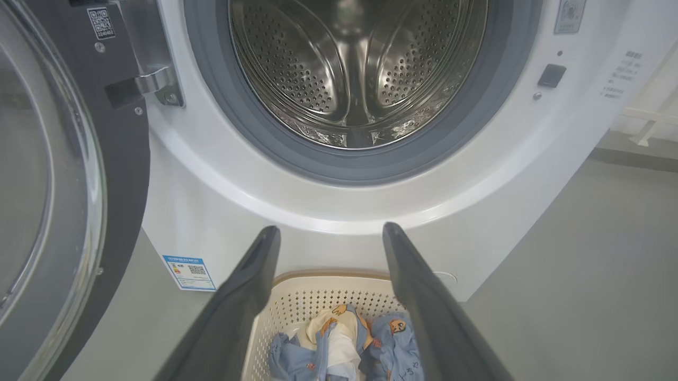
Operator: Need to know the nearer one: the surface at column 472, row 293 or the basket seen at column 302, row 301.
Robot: basket seen at column 302, row 301
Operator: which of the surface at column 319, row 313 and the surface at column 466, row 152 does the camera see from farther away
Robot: surface at column 319, row 313
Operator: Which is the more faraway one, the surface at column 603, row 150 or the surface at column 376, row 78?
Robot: surface at column 603, row 150
